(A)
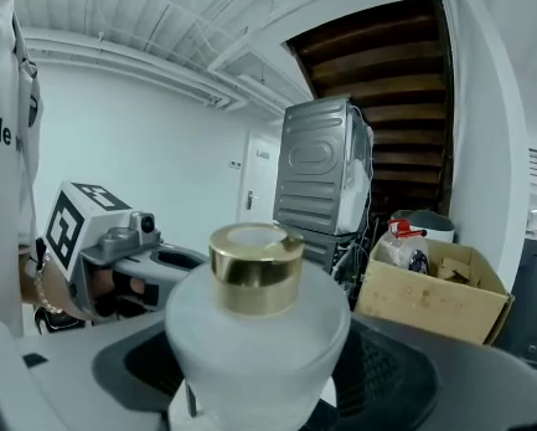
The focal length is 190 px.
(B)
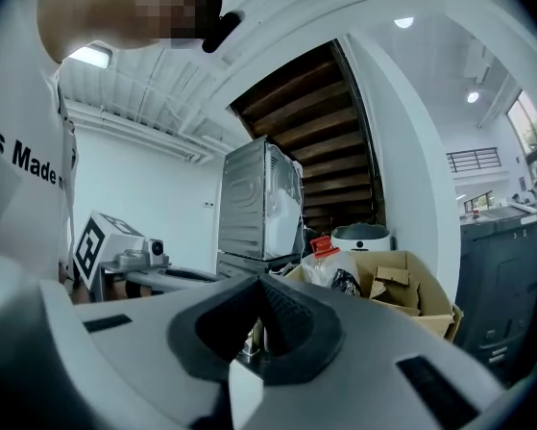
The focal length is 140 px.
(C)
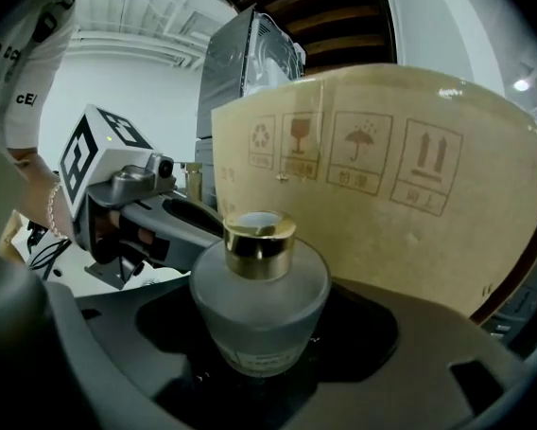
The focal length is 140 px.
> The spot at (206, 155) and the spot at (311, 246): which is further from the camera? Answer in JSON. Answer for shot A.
{"answer": "spot at (206, 155)"}
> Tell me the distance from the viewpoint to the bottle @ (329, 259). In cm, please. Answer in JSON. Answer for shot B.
{"answer_cm": 60}
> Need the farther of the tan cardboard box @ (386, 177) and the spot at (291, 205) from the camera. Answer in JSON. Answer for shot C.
{"answer": "spot at (291, 205)"}
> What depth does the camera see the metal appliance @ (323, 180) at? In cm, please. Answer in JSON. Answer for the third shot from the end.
{"answer_cm": 110}
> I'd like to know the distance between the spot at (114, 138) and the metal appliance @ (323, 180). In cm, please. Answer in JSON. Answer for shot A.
{"answer_cm": 213}
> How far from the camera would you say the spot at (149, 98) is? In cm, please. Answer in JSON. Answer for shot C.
{"answer_cm": 128}
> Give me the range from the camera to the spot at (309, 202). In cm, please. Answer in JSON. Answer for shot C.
{"answer_cm": 16}
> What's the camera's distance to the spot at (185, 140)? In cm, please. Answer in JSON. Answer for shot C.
{"answer_cm": 194}
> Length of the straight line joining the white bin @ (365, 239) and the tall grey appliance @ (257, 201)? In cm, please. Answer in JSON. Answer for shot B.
{"answer_cm": 91}
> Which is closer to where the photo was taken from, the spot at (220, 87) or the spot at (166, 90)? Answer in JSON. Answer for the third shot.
{"answer": "spot at (220, 87)"}
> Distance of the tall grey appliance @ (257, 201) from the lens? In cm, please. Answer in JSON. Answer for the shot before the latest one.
{"answer_cm": 93}
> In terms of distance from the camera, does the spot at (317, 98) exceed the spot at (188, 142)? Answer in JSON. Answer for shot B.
{"answer": false}
